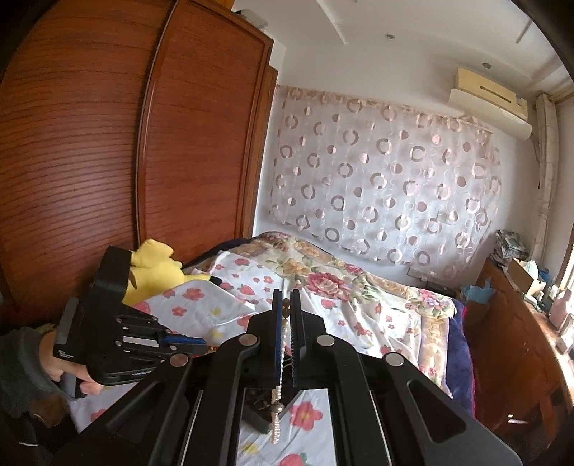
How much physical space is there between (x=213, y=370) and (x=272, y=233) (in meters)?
1.524

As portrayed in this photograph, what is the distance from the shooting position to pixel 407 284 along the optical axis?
1.901m

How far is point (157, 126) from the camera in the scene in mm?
707

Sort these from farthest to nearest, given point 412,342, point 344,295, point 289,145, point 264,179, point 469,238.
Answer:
1. point 264,179
2. point 289,145
3. point 469,238
4. point 344,295
5. point 412,342

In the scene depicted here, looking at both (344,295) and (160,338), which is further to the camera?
(344,295)

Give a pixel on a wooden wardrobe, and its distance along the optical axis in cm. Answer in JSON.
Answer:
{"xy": [108, 143], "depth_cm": 57.0}

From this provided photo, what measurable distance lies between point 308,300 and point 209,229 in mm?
684

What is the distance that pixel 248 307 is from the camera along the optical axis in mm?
518

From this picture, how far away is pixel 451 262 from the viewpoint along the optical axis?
5.258ft

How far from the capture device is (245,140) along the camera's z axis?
4.001ft

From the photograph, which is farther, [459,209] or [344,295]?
[459,209]

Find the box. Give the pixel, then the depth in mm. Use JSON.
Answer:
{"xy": [257, 418], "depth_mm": 225}

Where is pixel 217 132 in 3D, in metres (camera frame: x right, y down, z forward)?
(-0.358, -0.573, 1.016)

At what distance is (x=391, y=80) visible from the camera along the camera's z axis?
4.765 feet

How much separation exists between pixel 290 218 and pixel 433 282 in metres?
1.602

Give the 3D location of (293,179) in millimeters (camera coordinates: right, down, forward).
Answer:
(77, -641, 2194)

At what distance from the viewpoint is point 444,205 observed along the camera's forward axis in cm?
154.7

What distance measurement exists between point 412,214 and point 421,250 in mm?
347

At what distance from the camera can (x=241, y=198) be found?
1386 mm

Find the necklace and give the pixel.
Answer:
[283,337]
